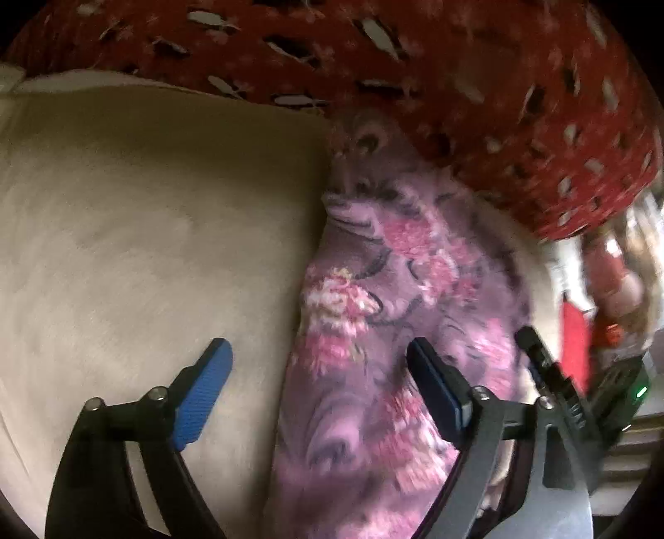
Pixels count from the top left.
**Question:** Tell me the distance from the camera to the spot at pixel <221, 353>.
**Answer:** Around 9.3cm.

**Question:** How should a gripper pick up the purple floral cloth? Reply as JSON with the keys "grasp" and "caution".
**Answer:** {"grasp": "pinch a fold or loose edge of the fabric and lift slowly", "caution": "avoid snagging or dragging whatever is next to it"}

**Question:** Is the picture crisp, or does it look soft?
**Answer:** It looks rather soft, with fine details smeared.

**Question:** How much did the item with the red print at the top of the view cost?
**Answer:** I can't tell its price from a photo.

